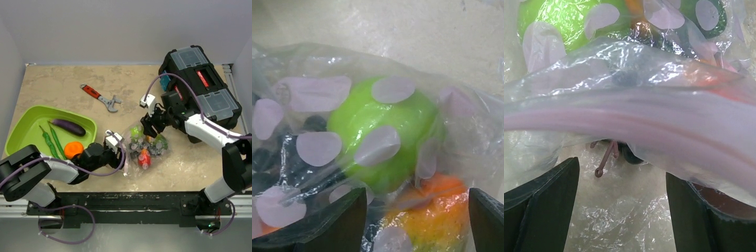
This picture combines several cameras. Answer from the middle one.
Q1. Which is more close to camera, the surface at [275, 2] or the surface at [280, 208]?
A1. The surface at [280, 208] is the nearer one.

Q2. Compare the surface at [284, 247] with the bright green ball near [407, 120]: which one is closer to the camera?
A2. the surface at [284, 247]

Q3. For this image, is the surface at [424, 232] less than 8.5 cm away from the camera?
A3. No

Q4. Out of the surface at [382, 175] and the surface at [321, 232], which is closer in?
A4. The surface at [321, 232] sits closer.

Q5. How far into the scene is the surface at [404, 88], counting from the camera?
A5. About 16.9 cm from the camera.

